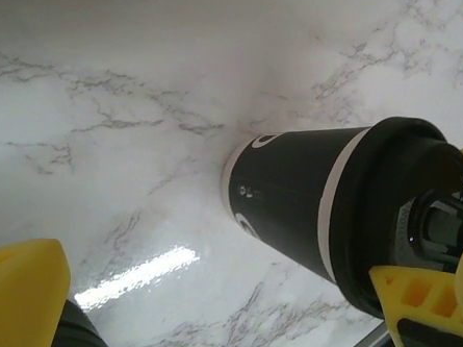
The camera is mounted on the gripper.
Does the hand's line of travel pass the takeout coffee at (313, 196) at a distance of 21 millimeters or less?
no

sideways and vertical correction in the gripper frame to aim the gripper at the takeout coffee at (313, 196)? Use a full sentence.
The gripper should go 21 millimeters to the right and 33 millimeters down.

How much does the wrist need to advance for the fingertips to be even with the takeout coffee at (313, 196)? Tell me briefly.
Looks like 69 millimeters.

